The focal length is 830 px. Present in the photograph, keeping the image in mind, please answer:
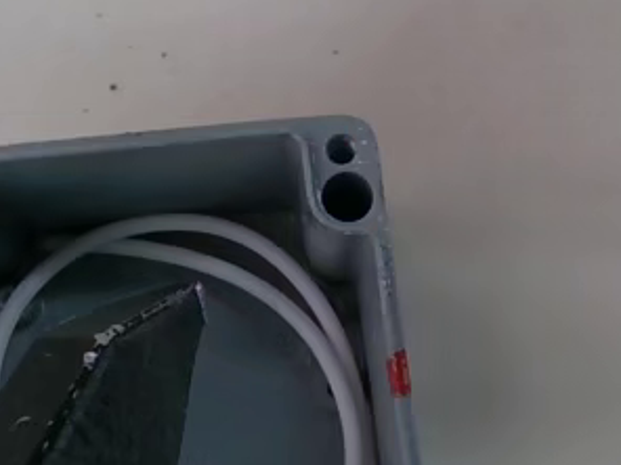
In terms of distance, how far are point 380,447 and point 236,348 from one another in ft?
0.11

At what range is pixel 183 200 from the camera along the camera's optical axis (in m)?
0.14

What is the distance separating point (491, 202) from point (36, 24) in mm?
95

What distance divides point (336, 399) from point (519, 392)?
3.5cm

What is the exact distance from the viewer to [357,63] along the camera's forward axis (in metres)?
0.17

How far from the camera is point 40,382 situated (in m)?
0.07

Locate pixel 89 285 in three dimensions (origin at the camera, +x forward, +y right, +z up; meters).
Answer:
(0.142, -0.036, -0.009)

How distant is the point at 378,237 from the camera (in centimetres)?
11.7

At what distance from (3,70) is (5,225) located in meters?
0.04

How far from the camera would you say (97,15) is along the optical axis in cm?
16.8

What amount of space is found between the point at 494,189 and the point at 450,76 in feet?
0.08

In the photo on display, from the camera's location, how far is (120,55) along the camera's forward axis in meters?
0.17

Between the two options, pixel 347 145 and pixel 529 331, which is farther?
pixel 529 331

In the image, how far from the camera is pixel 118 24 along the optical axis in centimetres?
16.8

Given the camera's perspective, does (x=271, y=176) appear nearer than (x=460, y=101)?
Yes

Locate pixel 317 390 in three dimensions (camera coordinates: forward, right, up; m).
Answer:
(0.143, 0.002, -0.027)

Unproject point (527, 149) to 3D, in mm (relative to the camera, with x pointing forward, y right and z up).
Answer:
(161, 43, 17)

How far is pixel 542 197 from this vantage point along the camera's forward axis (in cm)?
15.8

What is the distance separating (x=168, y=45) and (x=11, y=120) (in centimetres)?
3.3

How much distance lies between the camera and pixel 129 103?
16.4 cm
